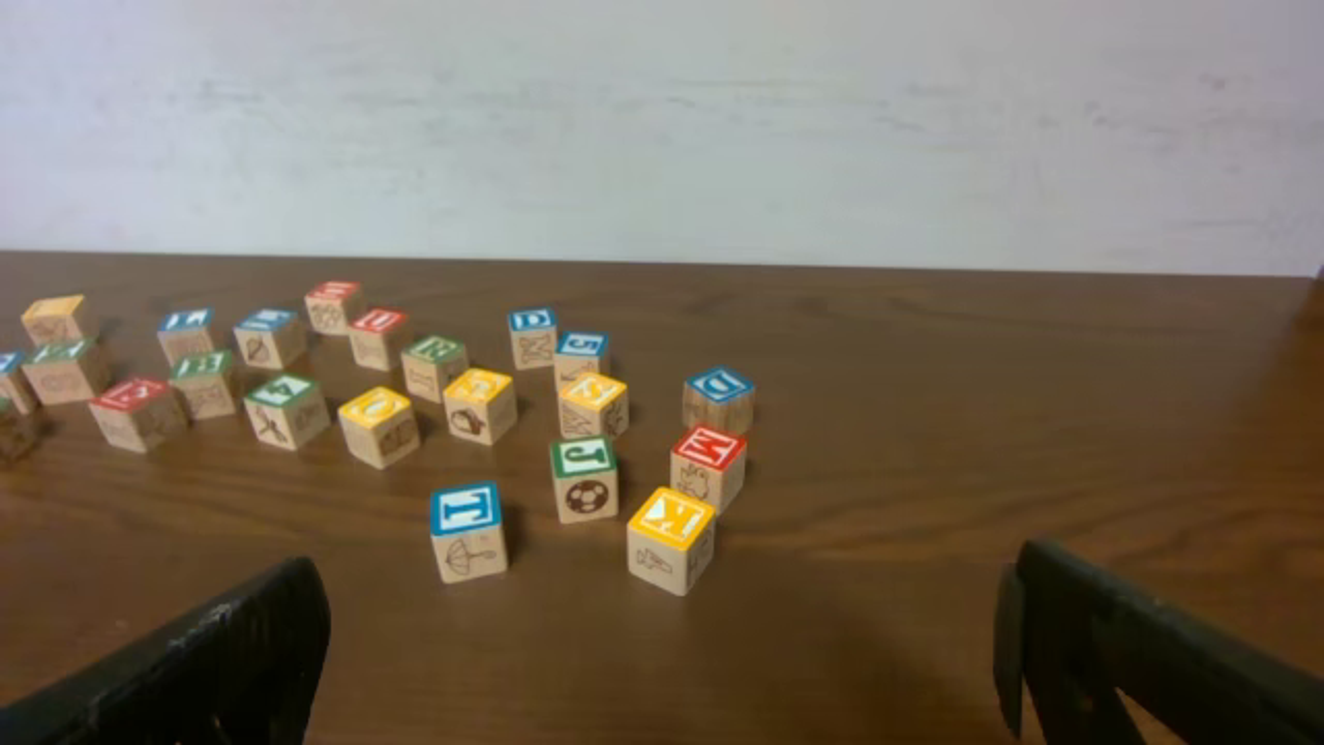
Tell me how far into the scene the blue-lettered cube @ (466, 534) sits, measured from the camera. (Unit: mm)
292 mm, roughly.

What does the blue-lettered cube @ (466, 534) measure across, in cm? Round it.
I'd say 3 cm.

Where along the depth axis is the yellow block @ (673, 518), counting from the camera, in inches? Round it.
I'd estimate 12 in.

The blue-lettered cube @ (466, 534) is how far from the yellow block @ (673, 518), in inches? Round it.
Estimated: 4 in.

